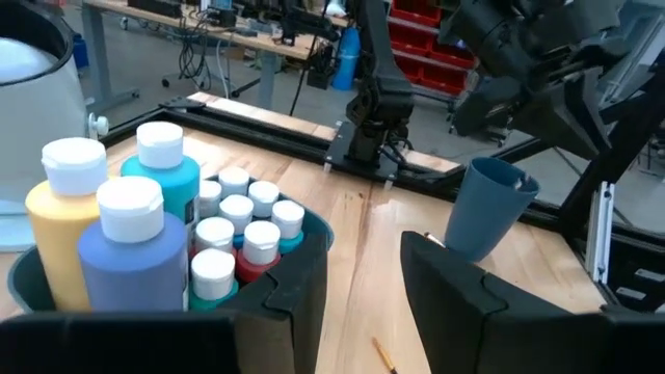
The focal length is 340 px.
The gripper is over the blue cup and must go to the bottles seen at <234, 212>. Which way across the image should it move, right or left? left
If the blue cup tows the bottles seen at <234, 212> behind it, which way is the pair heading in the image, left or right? right
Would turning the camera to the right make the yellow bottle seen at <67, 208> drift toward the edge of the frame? yes
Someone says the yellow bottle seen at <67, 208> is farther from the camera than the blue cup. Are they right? no
